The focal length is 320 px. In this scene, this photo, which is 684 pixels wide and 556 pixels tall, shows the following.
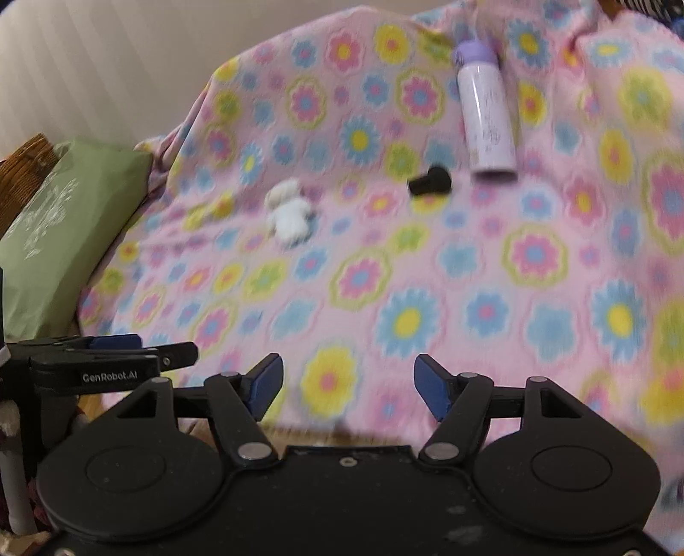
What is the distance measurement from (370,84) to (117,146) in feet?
1.923

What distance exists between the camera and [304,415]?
25.0 centimetres

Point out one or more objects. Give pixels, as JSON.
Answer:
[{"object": "wicker basket", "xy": [25, 158]}]

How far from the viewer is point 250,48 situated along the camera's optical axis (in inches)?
16.07

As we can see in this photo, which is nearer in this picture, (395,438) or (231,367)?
(395,438)

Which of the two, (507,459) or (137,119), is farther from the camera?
(137,119)

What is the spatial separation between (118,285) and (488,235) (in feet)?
1.936

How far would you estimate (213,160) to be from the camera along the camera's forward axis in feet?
1.639

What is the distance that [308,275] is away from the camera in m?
0.369

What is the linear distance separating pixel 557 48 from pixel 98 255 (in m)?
0.773

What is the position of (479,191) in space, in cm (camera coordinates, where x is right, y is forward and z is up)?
(15.9, 36.1, 11.3)

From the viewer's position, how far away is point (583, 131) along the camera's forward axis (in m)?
0.237

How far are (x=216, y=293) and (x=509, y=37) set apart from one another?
0.507 m

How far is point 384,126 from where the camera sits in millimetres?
403

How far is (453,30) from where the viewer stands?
326mm

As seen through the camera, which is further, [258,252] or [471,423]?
[258,252]

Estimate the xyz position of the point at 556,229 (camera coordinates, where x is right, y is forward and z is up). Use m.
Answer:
(0.208, 0.272, 0.055)

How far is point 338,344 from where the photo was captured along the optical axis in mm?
277
